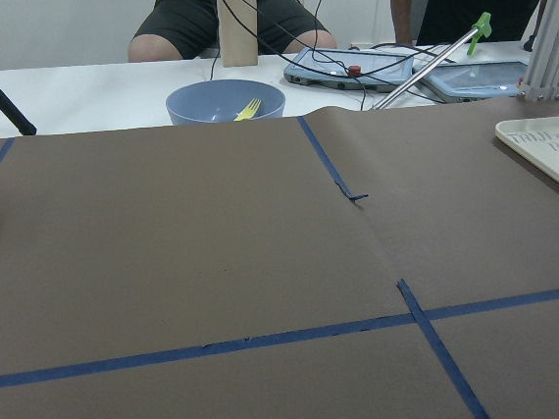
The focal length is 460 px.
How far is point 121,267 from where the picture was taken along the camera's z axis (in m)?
0.40

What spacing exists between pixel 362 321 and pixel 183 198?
0.782 ft

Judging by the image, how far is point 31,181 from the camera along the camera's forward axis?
521 mm

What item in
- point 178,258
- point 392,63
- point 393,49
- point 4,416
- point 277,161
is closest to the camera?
point 4,416

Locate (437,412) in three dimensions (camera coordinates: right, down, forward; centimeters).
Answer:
(10.0, 12.8, 29.1)

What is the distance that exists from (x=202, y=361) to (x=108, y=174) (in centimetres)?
29.9

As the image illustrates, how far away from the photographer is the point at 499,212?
0.47 m

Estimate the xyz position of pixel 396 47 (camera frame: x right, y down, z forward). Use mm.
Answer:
(332, -459, 1290)

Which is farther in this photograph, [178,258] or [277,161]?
[277,161]

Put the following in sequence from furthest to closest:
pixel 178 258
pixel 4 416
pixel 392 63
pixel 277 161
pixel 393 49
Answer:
pixel 393 49
pixel 392 63
pixel 277 161
pixel 178 258
pixel 4 416

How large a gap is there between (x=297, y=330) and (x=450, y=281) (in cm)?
14.2

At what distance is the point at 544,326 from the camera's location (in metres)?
0.35

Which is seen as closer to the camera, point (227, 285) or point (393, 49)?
point (227, 285)

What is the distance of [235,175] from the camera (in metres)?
0.53

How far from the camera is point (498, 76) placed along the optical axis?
3.527 ft

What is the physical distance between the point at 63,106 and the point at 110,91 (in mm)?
116

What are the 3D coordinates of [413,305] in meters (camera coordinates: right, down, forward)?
(0.107, 0.077, 0.366)

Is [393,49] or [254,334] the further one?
[393,49]

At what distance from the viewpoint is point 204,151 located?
58.2 cm

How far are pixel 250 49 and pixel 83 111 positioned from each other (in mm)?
460

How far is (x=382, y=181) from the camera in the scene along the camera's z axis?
52.5 cm

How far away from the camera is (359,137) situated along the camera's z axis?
615mm

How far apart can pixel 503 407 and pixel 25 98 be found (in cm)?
106.7
